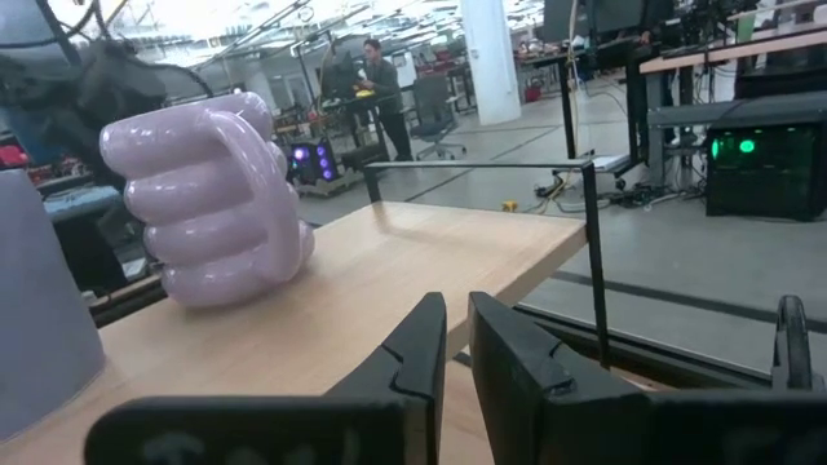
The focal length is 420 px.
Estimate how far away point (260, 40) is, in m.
3.962
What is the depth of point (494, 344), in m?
0.085
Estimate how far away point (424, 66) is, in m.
4.330
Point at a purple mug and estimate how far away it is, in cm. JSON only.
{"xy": [207, 194], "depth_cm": 20.7}
